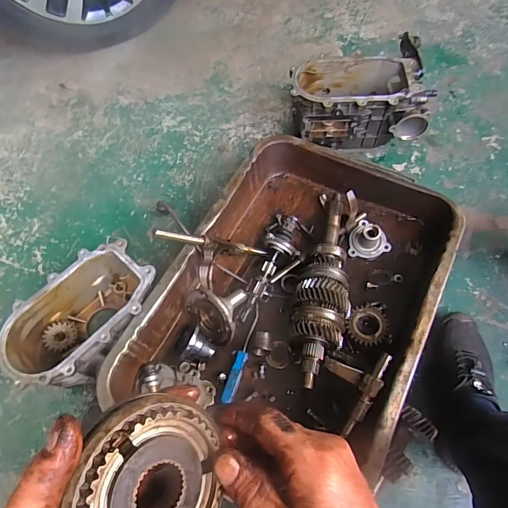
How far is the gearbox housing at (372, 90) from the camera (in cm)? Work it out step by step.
Opposite edges: (298, 133), (436, 91)
Physical size: about 33.6 cm
Apparent size = sqrt((436 - 298)^2 + (133 - 91)^2) = 144 px
Focal length: about 380 px
Distance from the camera = focal length * physical size / apparent size = 380 * 33.6 / 144 = 88.7 cm
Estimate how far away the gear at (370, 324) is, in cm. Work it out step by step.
Opposite edges: (367, 303), (367, 347)
Physical size: about 8.0 cm
Apparent size = 347 - 303 = 44 px
Distance from the camera = focal length * physical size / apparent size = 380 * 8.0 / 44 = 69.1 cm
